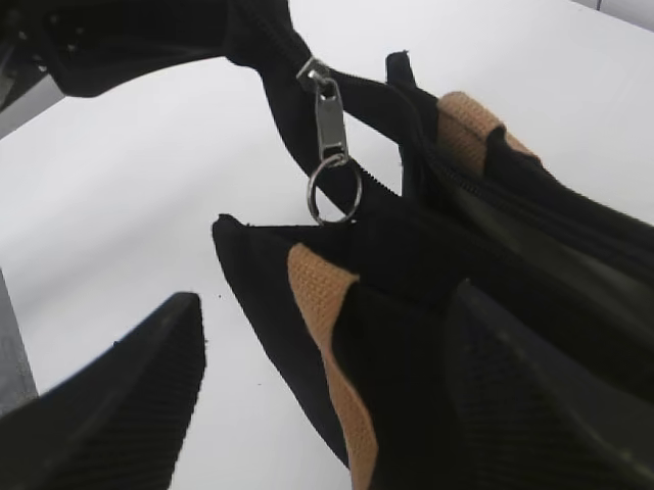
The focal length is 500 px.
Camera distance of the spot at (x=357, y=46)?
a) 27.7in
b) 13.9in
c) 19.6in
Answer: c)
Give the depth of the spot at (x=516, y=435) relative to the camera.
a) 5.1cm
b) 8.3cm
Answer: b)
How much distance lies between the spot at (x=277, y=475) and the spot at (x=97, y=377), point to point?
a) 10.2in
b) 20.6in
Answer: a)
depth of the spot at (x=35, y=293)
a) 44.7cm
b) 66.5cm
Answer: a)
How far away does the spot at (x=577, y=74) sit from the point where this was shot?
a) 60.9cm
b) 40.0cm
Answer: b)
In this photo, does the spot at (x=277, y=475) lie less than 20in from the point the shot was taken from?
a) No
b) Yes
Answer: b)
